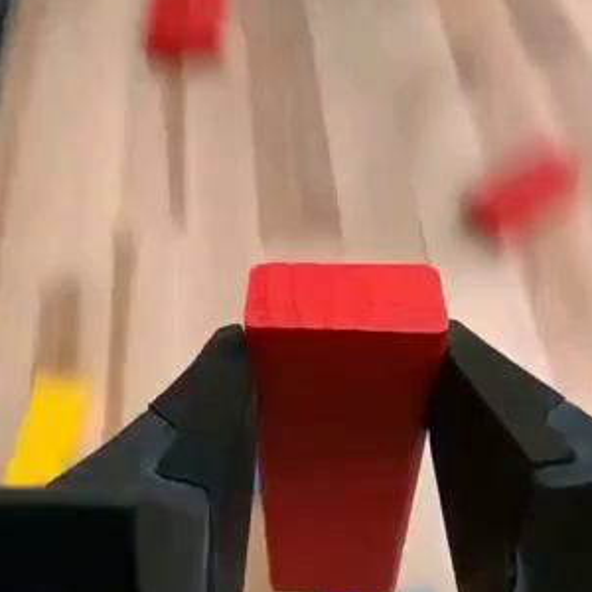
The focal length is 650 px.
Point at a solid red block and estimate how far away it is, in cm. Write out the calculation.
Location: (512, 202)
Opposite edges: (476, 227), (570, 158)
Size in the image = √((570 - 476)² + (227 - 158)²) = 117 px
True size ≈ 6.2 cm
Distance from the camera = focal length · true size / size in the image = 650 · 6.2 / 117 = 34.4 cm
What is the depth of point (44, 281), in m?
0.38
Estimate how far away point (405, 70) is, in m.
0.41
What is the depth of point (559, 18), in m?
0.41
